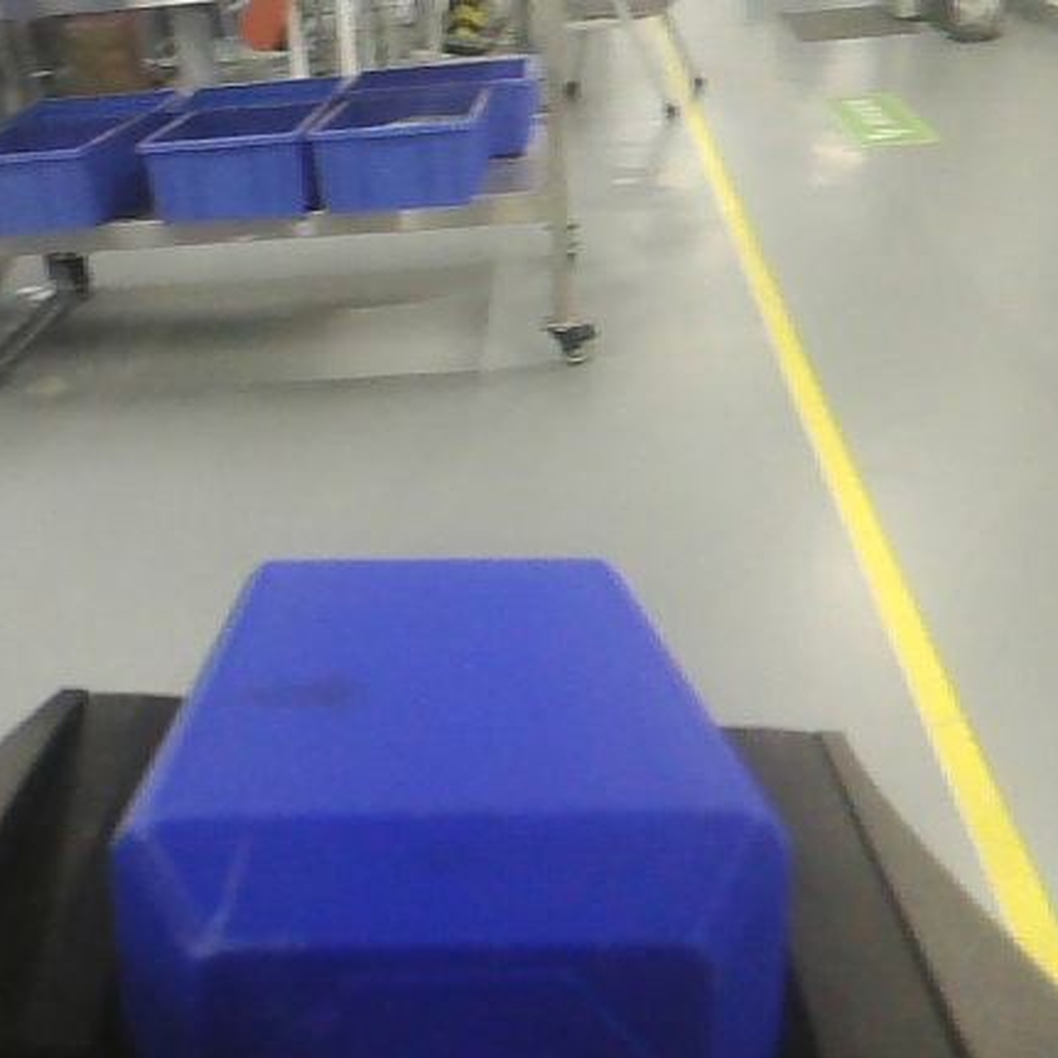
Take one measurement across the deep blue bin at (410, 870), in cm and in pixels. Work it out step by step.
Actual size ≈ 4.2 cm
Edge pixels: (114, 870), (784, 870)
Apparent size = 784 - 114 = 670 px
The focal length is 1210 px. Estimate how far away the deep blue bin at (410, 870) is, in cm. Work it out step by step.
Distance from the camera = focal length * actual size / apparent size = 1210 * 4.2 / 670 = 7.6 cm
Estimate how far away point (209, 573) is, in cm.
213.2
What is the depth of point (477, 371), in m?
2.741
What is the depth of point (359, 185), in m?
2.521
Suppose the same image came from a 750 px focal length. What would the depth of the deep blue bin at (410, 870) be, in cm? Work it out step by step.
Distance from the camera = focal length * actual size / apparent size = 750 * 4.2 / 670 = 4.7 cm
